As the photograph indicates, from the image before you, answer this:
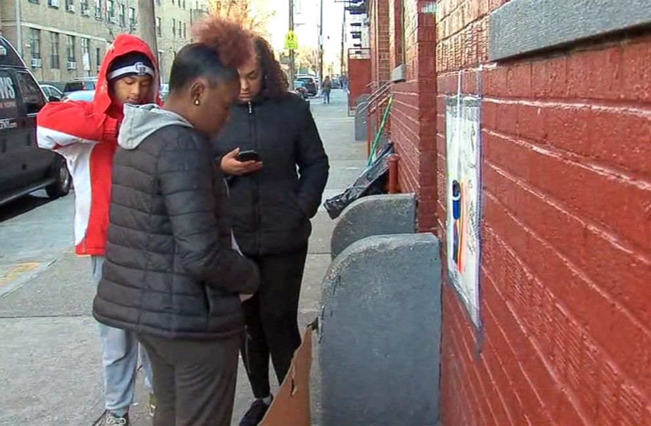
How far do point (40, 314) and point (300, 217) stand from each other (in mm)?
3163

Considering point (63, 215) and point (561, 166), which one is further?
point (63, 215)

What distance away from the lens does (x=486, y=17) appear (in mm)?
2629

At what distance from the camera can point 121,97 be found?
357 cm

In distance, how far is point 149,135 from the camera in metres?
2.60

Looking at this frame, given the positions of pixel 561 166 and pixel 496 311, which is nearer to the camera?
pixel 561 166

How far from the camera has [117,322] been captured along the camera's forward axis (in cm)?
272

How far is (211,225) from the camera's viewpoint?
2.56m

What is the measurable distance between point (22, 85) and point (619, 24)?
11077 mm

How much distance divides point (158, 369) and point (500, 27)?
1.59 metres

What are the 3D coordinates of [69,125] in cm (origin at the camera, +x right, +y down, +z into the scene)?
(-107, -37, 349)

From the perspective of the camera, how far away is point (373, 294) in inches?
150

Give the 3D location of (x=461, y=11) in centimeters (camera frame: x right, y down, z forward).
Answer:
(52, -77, 318)

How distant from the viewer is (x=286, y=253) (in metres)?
3.79

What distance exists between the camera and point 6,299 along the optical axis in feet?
21.5

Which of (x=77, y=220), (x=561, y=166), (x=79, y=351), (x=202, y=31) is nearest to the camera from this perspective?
(x=561, y=166)

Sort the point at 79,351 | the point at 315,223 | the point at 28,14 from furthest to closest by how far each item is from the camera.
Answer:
the point at 28,14 → the point at 315,223 → the point at 79,351

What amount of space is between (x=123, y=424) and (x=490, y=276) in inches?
80.3

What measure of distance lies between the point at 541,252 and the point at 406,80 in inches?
153

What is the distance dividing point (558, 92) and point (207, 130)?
4.13 feet

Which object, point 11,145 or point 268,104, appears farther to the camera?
point 11,145

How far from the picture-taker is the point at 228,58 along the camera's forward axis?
274 cm

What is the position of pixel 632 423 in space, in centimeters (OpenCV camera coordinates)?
(50, 34, 136)
